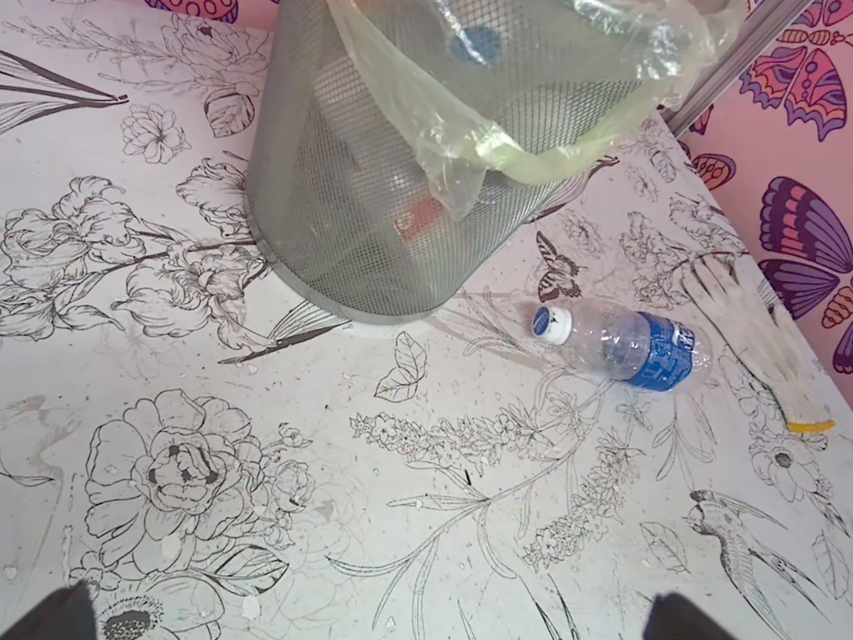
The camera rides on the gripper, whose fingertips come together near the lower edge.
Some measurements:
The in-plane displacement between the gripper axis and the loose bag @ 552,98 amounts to 8.4 cm to the right and 4.9 cm up.
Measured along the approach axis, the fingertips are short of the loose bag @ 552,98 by 21.3 cm.
